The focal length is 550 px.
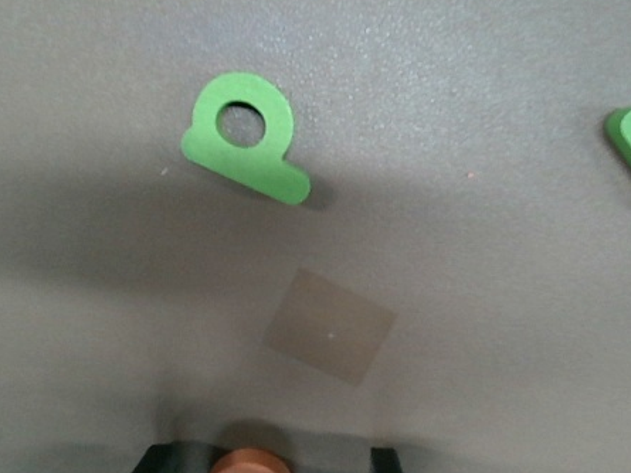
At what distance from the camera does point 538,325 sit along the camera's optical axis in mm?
148

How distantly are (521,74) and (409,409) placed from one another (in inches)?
3.66

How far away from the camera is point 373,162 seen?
0.140 m

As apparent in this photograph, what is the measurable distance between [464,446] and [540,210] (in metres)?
0.070

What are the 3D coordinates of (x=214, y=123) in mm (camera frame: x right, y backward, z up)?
(-24, -131, 26)

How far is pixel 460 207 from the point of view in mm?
143

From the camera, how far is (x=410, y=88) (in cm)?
13.8

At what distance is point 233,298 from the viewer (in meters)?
0.145

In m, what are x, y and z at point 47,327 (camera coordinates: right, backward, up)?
(-0.072, -0.145, -0.025)

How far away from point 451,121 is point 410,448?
91 millimetres

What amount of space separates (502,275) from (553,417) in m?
0.045

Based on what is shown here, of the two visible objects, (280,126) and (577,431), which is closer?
(280,126)

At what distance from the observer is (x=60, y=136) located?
0.452 ft

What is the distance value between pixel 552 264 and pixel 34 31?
0.467 feet

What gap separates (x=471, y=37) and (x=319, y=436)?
11.2 centimetres

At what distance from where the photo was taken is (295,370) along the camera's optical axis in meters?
0.149

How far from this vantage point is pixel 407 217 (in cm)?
14.3

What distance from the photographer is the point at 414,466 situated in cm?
15.4

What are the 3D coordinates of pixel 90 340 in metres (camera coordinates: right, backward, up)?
(-0.061, -0.146, -0.028)
